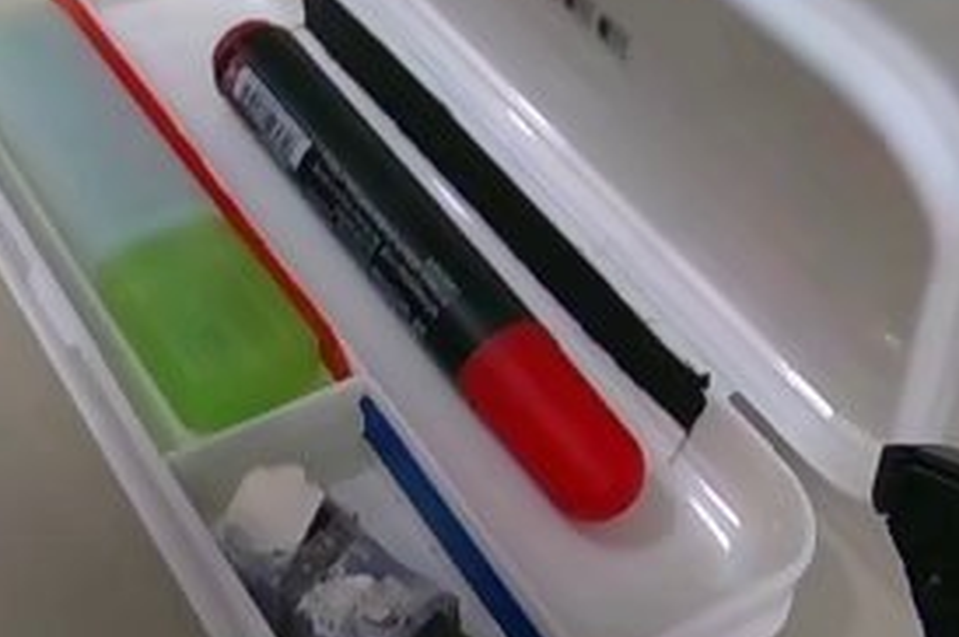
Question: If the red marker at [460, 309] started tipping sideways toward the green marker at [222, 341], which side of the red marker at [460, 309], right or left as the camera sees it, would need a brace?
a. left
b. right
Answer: a

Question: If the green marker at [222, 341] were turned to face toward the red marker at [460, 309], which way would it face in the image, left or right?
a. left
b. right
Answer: b

